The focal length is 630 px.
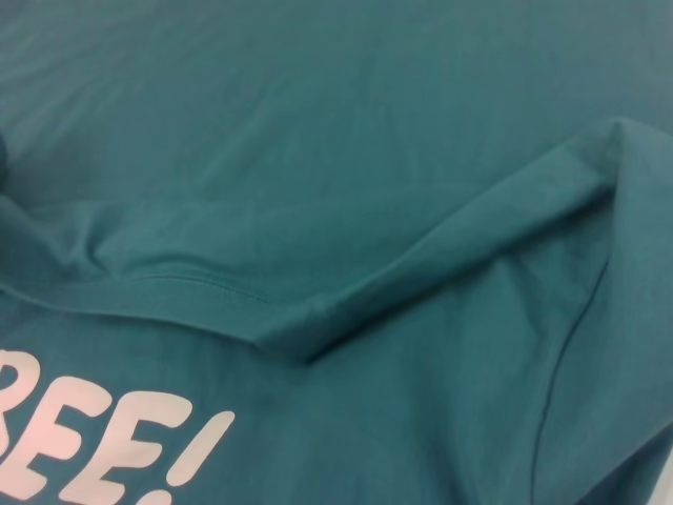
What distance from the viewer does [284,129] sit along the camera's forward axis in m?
0.358

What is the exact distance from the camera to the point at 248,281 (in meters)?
0.299

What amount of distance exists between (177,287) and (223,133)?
10.8cm

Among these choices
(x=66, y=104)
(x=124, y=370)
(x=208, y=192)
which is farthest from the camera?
(x=66, y=104)

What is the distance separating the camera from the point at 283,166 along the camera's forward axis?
341mm

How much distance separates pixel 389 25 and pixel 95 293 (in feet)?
0.764

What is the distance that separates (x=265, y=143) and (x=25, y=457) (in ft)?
0.629

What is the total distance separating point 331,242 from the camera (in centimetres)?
29.8

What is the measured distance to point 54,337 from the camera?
0.309 metres

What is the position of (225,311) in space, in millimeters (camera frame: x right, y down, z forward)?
(-53, 26, 289)

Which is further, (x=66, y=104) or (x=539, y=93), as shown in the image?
(x=66, y=104)

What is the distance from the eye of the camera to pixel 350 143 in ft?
1.115

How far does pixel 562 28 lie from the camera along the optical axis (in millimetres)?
352

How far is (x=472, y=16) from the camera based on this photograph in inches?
14.91

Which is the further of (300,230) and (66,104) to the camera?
(66,104)

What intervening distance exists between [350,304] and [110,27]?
33.0 cm

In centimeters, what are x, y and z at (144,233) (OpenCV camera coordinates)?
(-10.1, -1.1, 32.7)

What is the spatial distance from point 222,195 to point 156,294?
0.065 meters

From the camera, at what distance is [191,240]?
12.35 inches

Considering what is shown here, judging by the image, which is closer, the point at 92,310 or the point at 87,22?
the point at 92,310

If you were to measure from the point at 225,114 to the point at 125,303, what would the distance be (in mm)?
135

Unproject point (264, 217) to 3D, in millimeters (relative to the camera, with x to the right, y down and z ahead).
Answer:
(-38, -18, 313)

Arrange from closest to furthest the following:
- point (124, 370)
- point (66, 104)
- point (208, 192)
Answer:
point (124, 370), point (208, 192), point (66, 104)
